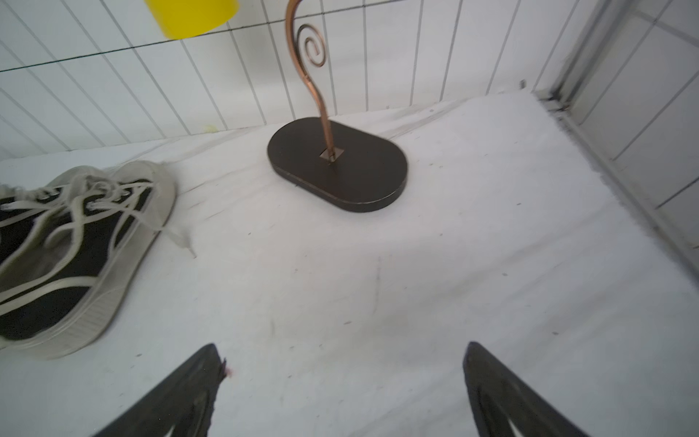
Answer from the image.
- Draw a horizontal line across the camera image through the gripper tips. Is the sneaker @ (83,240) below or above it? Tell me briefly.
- In the camera image, the sneaker @ (83,240) is above the gripper tips.
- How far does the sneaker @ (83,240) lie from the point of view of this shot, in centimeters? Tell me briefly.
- Maybe 28.3 cm.
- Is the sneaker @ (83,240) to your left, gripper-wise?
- yes
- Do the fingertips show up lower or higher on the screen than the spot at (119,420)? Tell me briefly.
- The fingertips are higher in the camera image.
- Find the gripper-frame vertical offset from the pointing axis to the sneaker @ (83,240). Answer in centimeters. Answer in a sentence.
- The gripper should go 6.0 cm down.
